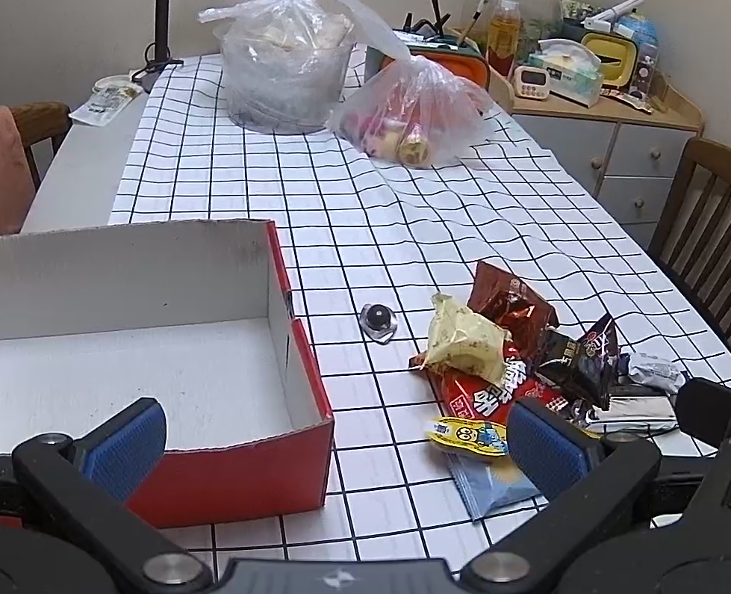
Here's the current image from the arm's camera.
Q1. If I'm looking through this camera, how far away is point <243, 140>?
A1. About 796 mm.

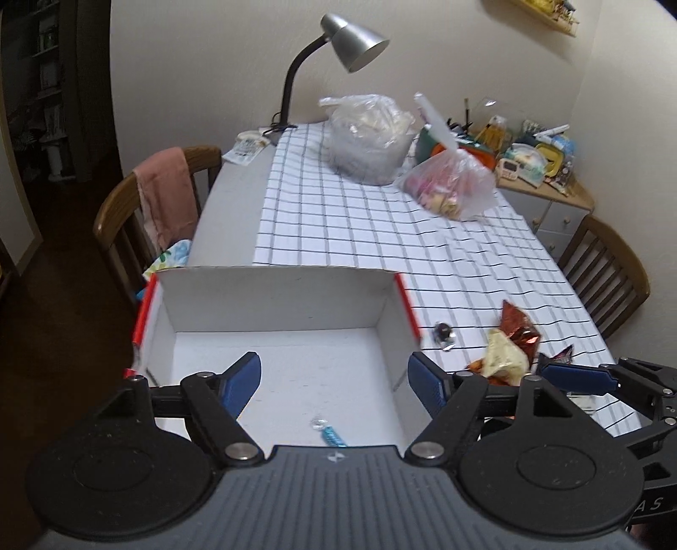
Q2. If I'm looking through this camera, how far away is point <196, 270>?
A2. About 313 mm.

